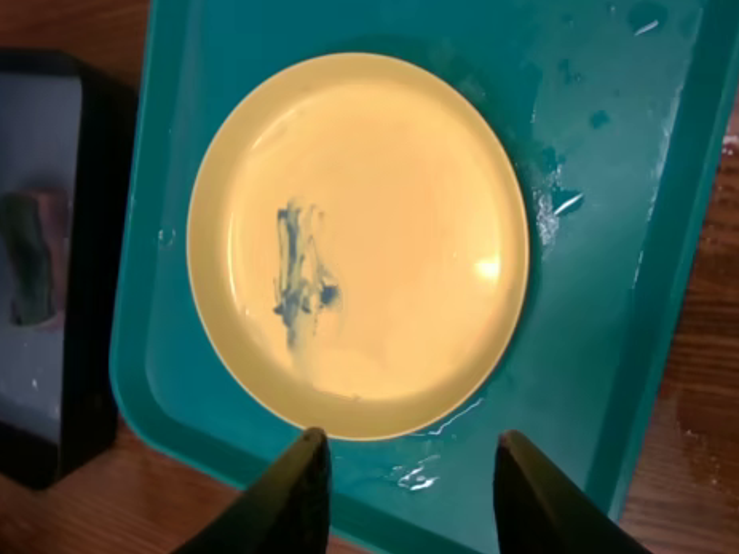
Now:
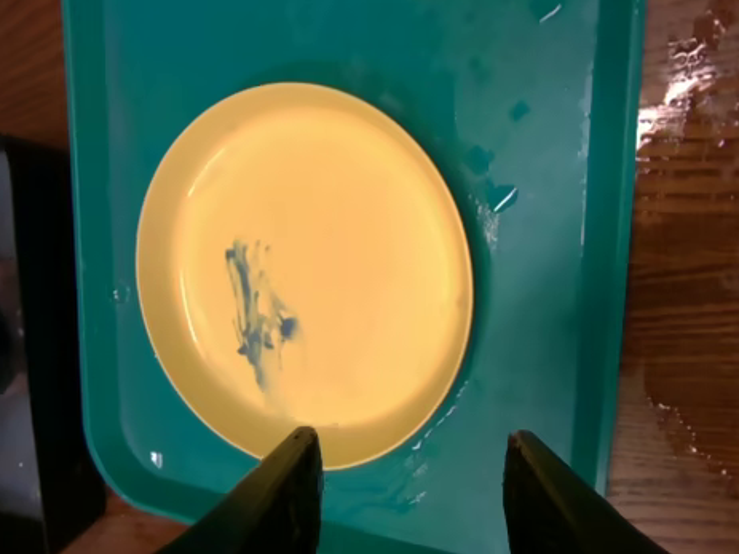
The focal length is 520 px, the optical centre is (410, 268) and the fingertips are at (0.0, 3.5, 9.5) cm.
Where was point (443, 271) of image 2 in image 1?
[496, 263]
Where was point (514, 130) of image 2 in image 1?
[591, 137]
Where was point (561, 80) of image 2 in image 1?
[646, 96]
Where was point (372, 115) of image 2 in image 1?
[452, 99]
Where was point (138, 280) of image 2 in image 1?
[188, 226]
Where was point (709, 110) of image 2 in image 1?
out of view
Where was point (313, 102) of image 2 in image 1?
[394, 78]
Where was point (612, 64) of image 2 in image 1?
[703, 89]
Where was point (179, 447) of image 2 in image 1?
[199, 393]
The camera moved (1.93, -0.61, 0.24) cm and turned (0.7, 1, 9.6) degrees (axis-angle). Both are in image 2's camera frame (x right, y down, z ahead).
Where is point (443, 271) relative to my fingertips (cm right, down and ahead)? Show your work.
Same point in image 1: (496, 263)
Lens distortion: small
Without the rotation = (496, 263) rotated by (-0.7, -1, -9.6) degrees = (485, 256)
Parallax in x = 485 - 443 = 42 px
Pixels from centre = 485 - 410 = 75 px
Depth = (focal length * move right - pixels from centre * move ahead) / parallax = (520 * 1.93 - 75 * 0.24) / 42 = (1003.6 - 18) / 42 = 985.6 / 42 = 23.5 cm
Right of the camera = (x - centre x) * depth / focal length = (443 - 410) * 23.5 / 520 = 1.5 cm
Down from the camera = (y - centre y) * depth / focal length = (271 - 268) * 23.5 / 520 = 0.1 cm
From the fingertips = (right, down, depth) - fingertips = (1.5, 0.1, 23.5) - (0.0, 3.5, 9.5) = (1.5, -3.4, 14.0) cm
Between the fingers? no
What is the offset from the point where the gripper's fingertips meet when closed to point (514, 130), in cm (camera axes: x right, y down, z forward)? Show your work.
Same point in image 1: (591, 137)
Lens distortion: small
Without the rotation = (591, 137) rotated by (-0.7, -1, -9.6) degrees = (557, 117)
Parallax in x = 557 - 514 = 43 px
Pixels from centre = 557 - 410 = 147 px
Depth = (focal length * move right - pixels from centre * move ahead) / parallax = (520 * 1.93 - 147 * 0.24) / 43 = (1003.6 - 35.28) / 43 = 968.32 / 43 = 22.5 cm
Right of the camera = (x - centre x) * depth / focal length = (514 - 410) * 22.5 / 520 = 4.5 cm
Down from the camera = (y - centre y) * depth / focal length = (130 - 268) * 22.5 / 520 = -6.0 cm
From the fingertips = (right, down, depth) - fingertips = (4.5, -6.0, 22.5) - (0.0, 3.5, 9.5) = (4.5, -9.5, 13.0) cm
Between the fingers? no
